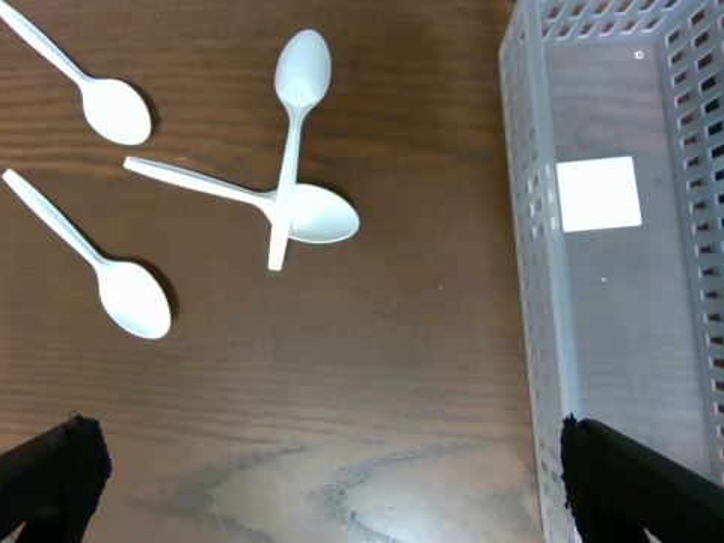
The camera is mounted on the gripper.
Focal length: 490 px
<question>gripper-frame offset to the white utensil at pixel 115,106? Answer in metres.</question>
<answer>0.144 to the left, 0.027 up, 0.276 forward</answer>
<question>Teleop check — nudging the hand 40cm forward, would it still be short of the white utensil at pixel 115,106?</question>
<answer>no</answer>
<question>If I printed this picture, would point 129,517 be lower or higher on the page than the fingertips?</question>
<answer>lower</answer>
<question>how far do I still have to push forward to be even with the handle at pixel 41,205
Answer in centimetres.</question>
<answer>25.1</answer>
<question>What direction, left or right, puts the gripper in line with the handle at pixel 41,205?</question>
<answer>left</answer>
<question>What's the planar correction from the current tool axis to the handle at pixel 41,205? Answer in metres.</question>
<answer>0.198 to the left, 0.035 down</answer>
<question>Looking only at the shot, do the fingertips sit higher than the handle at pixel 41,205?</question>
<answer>no</answer>
